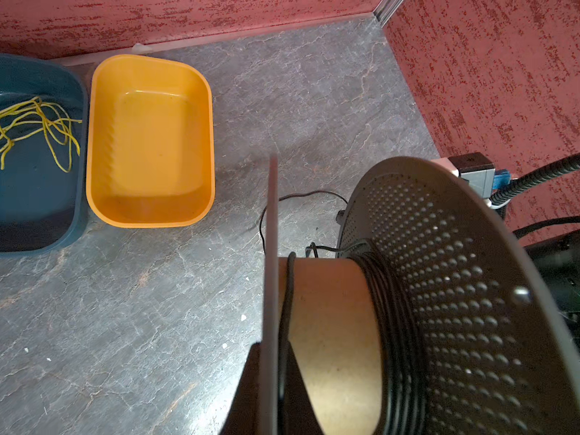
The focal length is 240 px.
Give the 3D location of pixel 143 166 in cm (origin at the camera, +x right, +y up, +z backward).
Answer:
(-24.2, 7.8, -38.2)

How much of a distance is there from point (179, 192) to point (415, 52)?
69.5cm

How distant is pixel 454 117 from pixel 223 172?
0.61 metres

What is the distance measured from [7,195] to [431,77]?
89.6 centimetres

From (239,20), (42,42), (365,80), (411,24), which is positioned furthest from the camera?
(411,24)

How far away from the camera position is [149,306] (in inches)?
14.05

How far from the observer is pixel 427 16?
625mm

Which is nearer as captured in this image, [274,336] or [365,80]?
[274,336]

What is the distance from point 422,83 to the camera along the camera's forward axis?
2.265 feet

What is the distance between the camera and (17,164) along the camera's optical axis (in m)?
0.31

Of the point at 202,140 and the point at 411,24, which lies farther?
the point at 411,24

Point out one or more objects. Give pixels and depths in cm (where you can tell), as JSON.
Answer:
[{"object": "black cable", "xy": [395, 320]}, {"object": "table", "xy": [113, 320], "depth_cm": 33.6}]

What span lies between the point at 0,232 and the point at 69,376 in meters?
0.20

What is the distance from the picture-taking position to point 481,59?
1.889ft

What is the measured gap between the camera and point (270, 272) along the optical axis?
0.08 meters

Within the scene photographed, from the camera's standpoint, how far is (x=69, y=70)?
0.31 meters

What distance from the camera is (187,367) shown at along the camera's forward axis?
0.36 meters

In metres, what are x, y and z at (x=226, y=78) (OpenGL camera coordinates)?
(-0.127, 0.254, -0.468)
